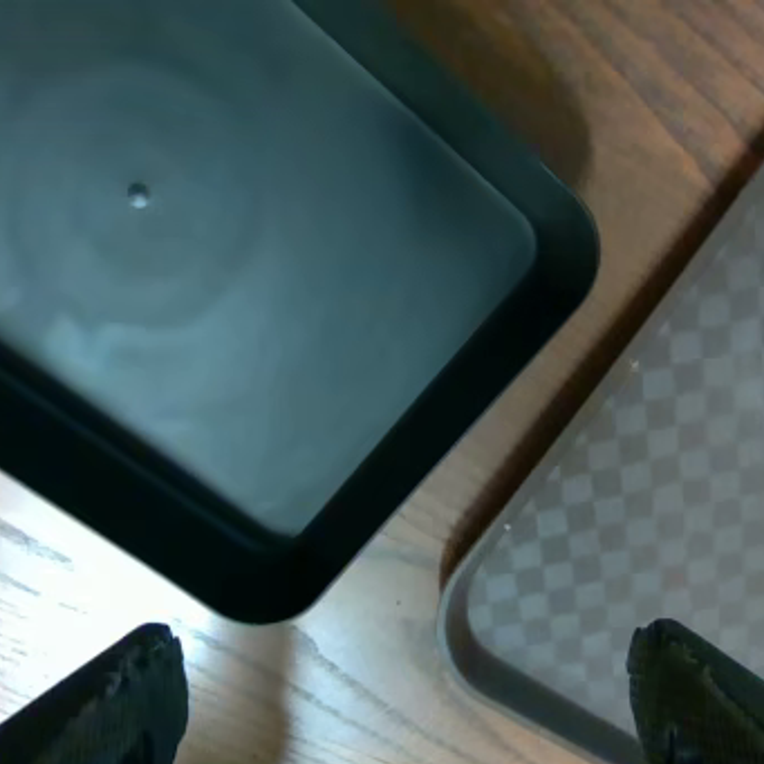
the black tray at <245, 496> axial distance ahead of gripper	173 mm
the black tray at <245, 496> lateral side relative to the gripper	left
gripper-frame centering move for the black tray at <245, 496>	left 62 mm and down 88 mm
